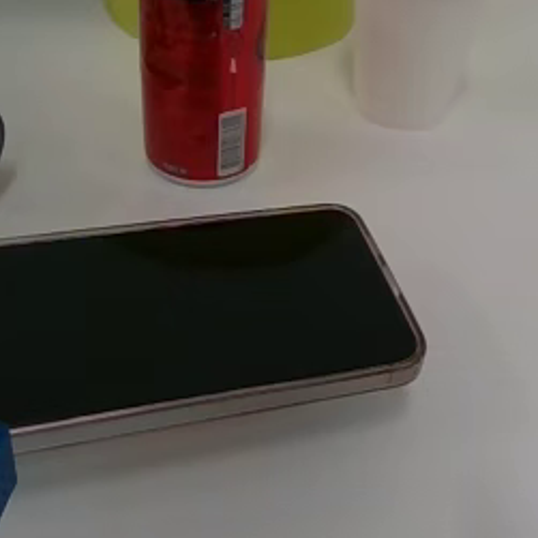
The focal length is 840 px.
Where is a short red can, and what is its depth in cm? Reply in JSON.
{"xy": [202, 1], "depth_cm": 32.0}
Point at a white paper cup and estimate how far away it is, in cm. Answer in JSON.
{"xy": [412, 9], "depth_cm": 38.2}
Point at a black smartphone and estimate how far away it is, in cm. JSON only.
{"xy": [69, 337], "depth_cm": 25.1}
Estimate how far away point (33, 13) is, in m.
0.498
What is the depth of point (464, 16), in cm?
38.7
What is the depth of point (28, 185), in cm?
36.4
